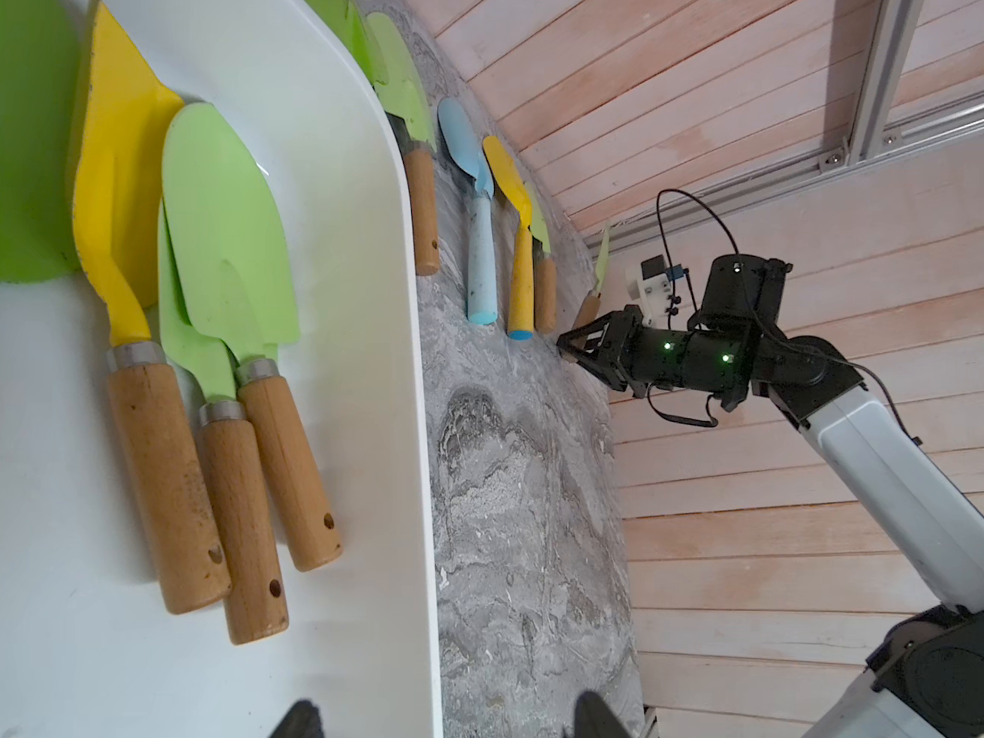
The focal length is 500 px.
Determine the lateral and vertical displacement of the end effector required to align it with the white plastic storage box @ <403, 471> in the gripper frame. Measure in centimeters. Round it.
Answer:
Left by 2 centimeters / down by 3 centimeters.
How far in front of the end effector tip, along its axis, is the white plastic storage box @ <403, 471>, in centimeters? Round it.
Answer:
Around 13 centimeters.
